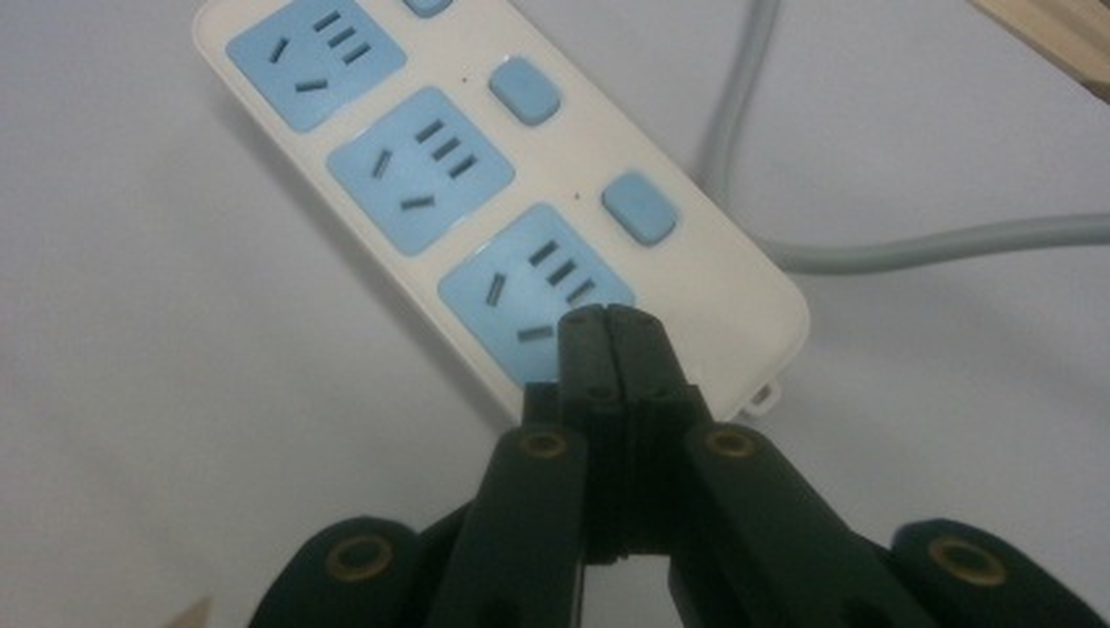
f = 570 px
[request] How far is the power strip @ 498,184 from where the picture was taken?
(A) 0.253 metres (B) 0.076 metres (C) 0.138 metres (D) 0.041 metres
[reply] (C)
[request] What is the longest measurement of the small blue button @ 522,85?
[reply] 0.019 metres.
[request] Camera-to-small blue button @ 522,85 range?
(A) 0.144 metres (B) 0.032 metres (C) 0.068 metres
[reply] (A)
